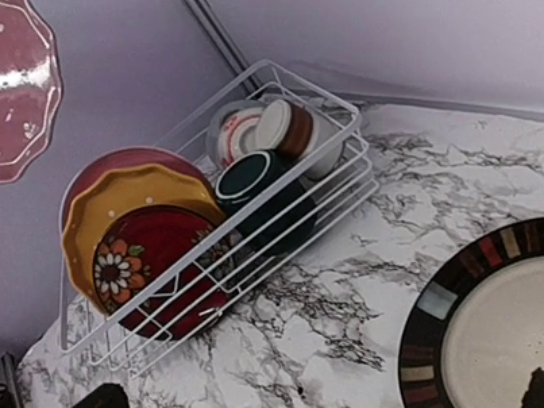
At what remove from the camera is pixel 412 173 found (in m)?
0.515

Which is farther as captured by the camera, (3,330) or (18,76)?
(3,330)

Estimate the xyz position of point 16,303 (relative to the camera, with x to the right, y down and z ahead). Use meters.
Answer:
(-0.481, 0.189, 0.776)

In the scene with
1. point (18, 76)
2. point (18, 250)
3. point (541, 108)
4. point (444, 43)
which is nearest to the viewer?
point (18, 76)

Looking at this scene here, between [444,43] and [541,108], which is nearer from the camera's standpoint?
[541,108]

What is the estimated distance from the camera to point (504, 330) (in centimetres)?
32.3

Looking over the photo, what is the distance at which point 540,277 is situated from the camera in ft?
1.084

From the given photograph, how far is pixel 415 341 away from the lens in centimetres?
35.0

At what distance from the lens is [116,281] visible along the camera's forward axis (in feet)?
1.629

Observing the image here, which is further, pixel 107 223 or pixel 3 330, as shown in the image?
pixel 3 330

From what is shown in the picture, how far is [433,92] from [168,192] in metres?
0.365

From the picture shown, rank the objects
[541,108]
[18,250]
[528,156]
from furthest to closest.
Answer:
1. [18,250]
2. [541,108]
3. [528,156]

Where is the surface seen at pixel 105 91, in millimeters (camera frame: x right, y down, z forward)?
(-306, -201, 798)

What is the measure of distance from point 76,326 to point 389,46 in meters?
0.639

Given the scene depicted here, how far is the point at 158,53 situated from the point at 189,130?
16.5 centimetres

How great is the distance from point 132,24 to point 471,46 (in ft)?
1.970

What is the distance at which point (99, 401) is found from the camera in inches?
3.44

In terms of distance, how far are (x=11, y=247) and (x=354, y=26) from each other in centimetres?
68.7

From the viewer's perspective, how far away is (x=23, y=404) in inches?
24.88

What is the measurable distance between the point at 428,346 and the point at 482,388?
0.057 m

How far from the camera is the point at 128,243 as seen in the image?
19.30 inches

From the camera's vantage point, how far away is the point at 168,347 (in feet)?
1.776

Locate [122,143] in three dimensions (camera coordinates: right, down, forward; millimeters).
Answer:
(-282, -109, 839)
